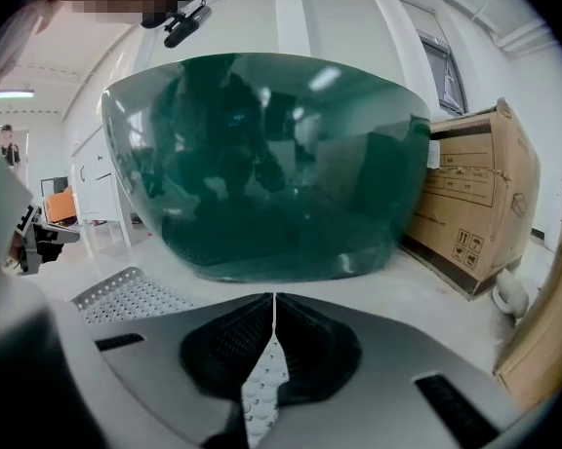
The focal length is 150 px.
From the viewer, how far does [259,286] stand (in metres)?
0.408

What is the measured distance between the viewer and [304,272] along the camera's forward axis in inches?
15.63

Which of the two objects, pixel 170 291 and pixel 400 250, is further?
pixel 400 250

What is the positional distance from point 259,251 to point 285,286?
0.471 ft

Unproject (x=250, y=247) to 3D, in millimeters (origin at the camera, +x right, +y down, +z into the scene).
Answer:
(-73, 56, 345)

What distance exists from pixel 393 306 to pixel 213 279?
51.1 centimetres

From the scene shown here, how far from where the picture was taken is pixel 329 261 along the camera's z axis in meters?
0.384

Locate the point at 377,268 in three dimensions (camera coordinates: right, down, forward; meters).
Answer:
(0.319, 0.147, 0.437)

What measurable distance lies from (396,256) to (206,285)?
0.726 metres

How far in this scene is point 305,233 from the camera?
1.092 ft

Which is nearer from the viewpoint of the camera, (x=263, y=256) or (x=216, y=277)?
(x=263, y=256)

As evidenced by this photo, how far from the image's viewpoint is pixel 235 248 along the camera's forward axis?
34.7cm

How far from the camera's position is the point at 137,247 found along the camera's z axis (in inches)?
23.95

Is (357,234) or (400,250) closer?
(357,234)

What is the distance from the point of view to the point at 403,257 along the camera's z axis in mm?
519

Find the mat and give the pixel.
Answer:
[120,296]

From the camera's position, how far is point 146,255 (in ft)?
1.763

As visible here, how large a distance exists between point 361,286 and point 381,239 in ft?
0.491
